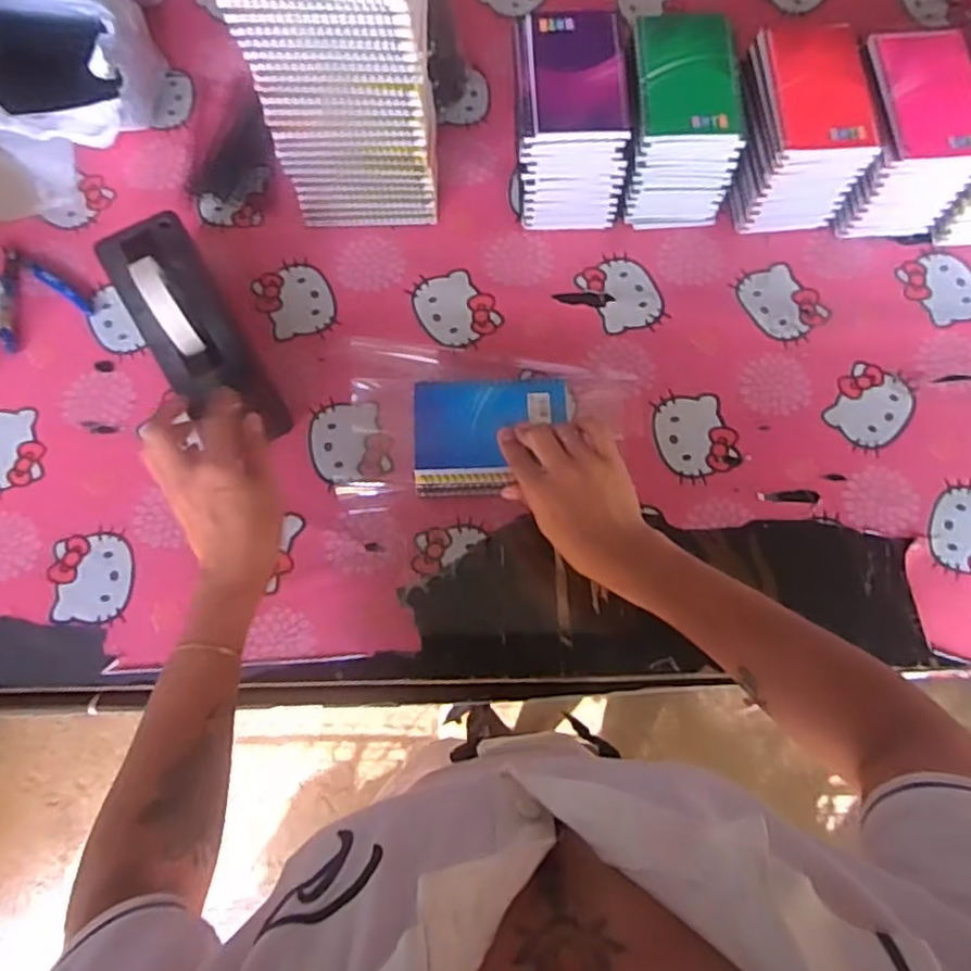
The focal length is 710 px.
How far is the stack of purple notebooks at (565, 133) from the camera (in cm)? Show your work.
Edges: (571, 10), (576, 230)
Actual size ~ 20.8 cm
Apparent size = sqrt((576 - 571)**2 + (230 - 10)**2) = 220 px
Distance from the camera = focal length * actual size / apparent size = 710 * 20.8 / 220 = 67.1 cm
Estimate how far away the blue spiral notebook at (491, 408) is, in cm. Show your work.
Edges: (412, 412), (573, 412)
Actual size ~ 13.8 cm
Apparent size = 573 - 412 = 161 px
Distance from the camera = focal length * actual size / apparent size = 710 * 13.8 / 161 = 60.9 cm
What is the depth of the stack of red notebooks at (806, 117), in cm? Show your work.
Edges: (805, 26), (805, 230)
Actual size ~ 19.3 cm
Apparent size = 230 - 26 = 204 px
Distance from the camera = focal length * actual size / apparent size = 710 * 19.3 / 204 = 67.2 cm
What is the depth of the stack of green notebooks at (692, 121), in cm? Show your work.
Edges: (692, 13), (679, 228)
Actual size ~ 20.3 cm
Apparent size = sqrt((692 - 679)**2 + (228 - 13)**2) = 215 px
Distance from the camera = focal length * actual size / apparent size = 710 * 20.3 / 215 = 67.0 cm
